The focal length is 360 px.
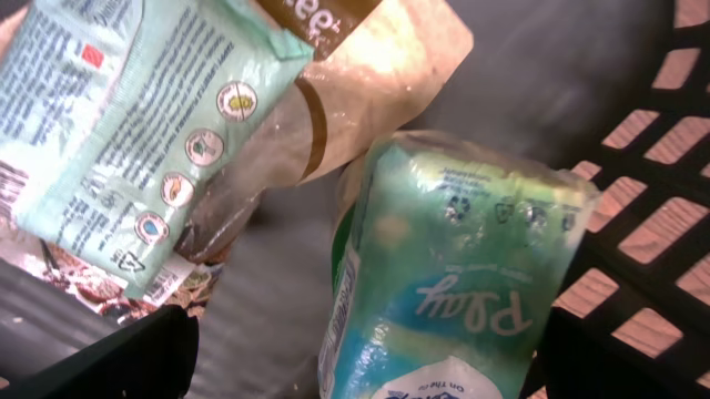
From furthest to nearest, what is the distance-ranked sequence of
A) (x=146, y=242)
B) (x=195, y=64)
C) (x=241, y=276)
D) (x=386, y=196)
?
(x=241, y=276), (x=146, y=242), (x=195, y=64), (x=386, y=196)

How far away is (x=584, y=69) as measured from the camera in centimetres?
20.3

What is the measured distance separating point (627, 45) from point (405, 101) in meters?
0.131

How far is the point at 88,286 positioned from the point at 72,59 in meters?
0.134

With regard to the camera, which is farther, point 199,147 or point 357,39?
point 357,39

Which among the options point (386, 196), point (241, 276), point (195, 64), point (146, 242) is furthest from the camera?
point (241, 276)

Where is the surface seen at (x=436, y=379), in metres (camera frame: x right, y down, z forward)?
(0.023, 0.050, 0.101)

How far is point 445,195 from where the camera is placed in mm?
88

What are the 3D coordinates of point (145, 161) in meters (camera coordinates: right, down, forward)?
(-0.084, -0.016, 0.144)

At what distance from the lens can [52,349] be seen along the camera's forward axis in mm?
241

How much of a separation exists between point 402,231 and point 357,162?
11.0cm

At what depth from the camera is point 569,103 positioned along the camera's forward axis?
0.209m

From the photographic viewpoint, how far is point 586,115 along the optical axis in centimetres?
21.2

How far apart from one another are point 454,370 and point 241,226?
132 mm

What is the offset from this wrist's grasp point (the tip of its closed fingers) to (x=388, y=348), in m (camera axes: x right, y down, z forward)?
(0.010, 0.006, 0.002)

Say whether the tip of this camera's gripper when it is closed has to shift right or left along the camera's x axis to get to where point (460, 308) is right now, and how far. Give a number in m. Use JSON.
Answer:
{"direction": "right", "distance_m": 0.029}

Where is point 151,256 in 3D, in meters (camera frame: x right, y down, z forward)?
(-0.090, 0.025, 0.157)

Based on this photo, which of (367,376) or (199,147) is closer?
(367,376)

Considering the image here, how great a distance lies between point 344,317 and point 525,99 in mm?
171

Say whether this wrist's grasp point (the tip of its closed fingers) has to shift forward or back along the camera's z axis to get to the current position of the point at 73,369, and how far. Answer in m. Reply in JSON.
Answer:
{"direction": "back", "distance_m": 0.033}

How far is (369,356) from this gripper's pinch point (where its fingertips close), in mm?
10

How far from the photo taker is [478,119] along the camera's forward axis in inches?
8.22

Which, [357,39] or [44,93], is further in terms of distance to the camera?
[357,39]

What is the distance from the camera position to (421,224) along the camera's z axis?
8.9 cm

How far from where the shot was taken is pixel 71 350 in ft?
0.793

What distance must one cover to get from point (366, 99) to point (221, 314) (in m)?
0.169

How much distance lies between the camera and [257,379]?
25.9 centimetres
